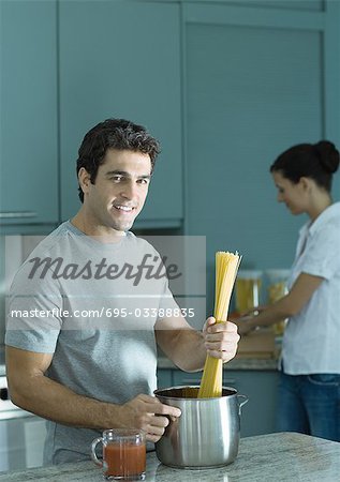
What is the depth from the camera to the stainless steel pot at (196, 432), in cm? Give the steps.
Edges: (158, 399), (247, 399)
Physical span across the view ≈ 16.9 cm
Apparent span = 247 - 158 = 89 px
Focal length ≈ 1390 px
Distance = focal length · physical span / apparent span = 1390 · 16.9 / 89 = 263.9 cm
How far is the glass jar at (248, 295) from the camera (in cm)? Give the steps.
Edges: (249, 269), (244, 314)
Physical span across the view ≈ 14.5 cm
Apparent span = √((249 - 244)² + (314 - 269)²) = 45 px
Distance = focal length · physical span / apparent span = 1390 · 14.5 / 45 = 447.9 cm
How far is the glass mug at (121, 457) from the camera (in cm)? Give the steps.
Edges: (91, 454), (146, 454)
Physical span across the view ≈ 10.2 cm
Apparent span = 146 - 91 = 55 px
Distance = focal length · physical span / apparent span = 1390 · 10.2 / 55 = 257.8 cm
